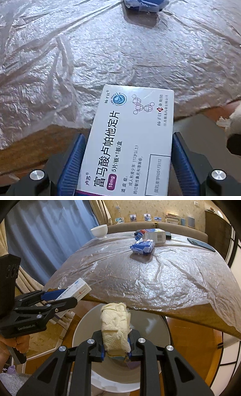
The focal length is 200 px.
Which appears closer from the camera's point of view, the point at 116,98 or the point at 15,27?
the point at 116,98

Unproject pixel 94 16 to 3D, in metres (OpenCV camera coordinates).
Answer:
(-0.033, -0.101, 0.227)

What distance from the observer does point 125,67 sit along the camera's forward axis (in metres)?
0.18

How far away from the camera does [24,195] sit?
0.06 meters

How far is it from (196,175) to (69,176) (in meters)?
0.06

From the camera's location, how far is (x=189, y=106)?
16.9 cm

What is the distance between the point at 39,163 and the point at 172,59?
163 mm

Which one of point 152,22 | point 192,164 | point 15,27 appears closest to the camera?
point 192,164

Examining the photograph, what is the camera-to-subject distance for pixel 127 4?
0.24 meters

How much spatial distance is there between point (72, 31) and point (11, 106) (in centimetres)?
10.8

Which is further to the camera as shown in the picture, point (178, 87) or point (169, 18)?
point (169, 18)

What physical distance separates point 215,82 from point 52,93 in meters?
0.16

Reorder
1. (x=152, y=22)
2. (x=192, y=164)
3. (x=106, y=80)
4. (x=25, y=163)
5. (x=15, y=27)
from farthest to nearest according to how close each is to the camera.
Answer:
(x=152, y=22), (x=15, y=27), (x=106, y=80), (x=25, y=163), (x=192, y=164)

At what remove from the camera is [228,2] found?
350 millimetres

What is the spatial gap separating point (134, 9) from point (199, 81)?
134 mm

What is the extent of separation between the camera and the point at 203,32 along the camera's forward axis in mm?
245

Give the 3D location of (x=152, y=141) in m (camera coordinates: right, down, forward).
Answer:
(0.019, 0.025, 0.111)

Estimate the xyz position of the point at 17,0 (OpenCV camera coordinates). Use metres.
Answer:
(-0.156, -0.144, 0.235)

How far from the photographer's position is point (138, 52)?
0.655 ft

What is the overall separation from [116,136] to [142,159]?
21 millimetres

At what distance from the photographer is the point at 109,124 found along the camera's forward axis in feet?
0.39

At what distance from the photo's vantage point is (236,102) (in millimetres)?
186

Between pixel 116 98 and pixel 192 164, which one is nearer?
pixel 192 164
